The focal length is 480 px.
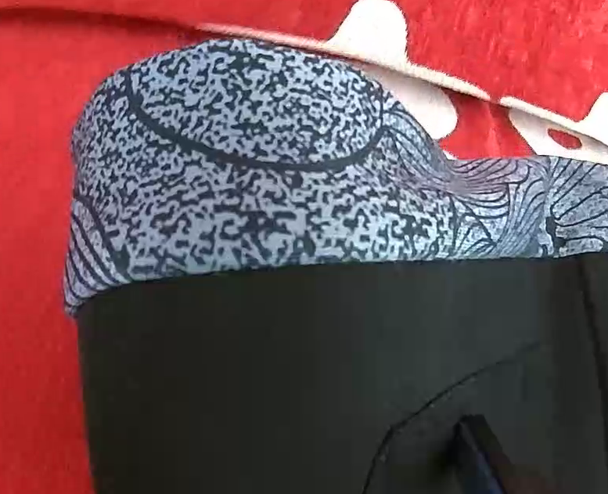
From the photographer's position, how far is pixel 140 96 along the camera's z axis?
0.305 ft

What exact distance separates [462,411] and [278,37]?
21.6cm

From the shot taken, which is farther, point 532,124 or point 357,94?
point 532,124

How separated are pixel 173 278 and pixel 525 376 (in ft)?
0.318

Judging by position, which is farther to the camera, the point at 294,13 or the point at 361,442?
the point at 294,13

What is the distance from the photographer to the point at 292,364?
0.285 ft

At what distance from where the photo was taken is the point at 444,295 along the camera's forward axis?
0.107 metres

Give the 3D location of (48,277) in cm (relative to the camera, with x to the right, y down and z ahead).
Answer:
(-11.6, 1.1, 19.8)

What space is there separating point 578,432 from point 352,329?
92 millimetres

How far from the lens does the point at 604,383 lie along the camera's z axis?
0.436 feet

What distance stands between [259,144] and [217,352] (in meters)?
0.040

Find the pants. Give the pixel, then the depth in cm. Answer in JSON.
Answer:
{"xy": [404, 391], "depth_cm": 9.7}

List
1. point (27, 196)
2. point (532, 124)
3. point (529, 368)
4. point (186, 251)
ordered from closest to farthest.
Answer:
point (186, 251)
point (529, 368)
point (27, 196)
point (532, 124)

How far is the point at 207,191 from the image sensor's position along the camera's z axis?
0.089 meters

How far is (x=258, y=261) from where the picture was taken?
8.9 centimetres

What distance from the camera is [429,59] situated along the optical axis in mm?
266

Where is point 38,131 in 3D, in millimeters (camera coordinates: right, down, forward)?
(-138, -63, 220)

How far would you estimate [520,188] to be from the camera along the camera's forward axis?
0.457 feet
